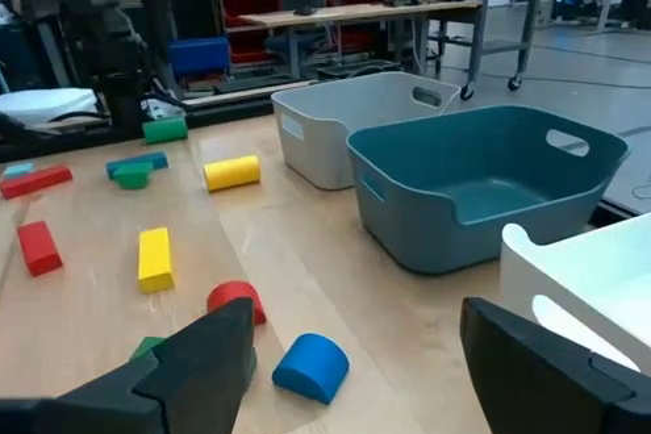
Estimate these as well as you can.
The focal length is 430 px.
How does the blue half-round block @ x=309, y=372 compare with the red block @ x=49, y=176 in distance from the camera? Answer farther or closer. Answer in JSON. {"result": "closer"}
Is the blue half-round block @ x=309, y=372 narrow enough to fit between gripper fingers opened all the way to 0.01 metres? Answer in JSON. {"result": false}
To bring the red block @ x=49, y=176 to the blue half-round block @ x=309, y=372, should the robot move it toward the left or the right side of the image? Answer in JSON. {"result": "right"}
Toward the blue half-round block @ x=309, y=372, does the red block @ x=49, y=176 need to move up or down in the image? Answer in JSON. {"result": "down"}
